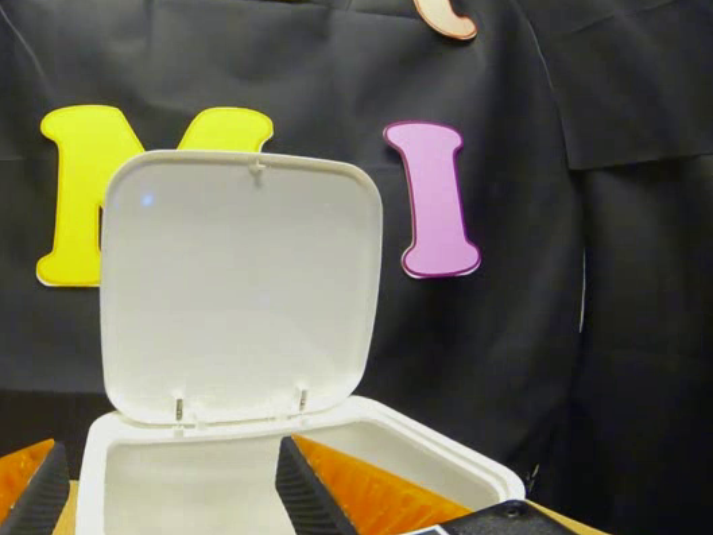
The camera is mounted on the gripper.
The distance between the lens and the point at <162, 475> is 22.3 cm.
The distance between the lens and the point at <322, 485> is 11.6 cm.
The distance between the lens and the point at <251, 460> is 25.6 cm.
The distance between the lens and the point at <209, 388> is 24.6 cm.
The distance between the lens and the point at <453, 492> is 19.6 cm.
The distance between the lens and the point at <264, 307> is 25.9 cm.
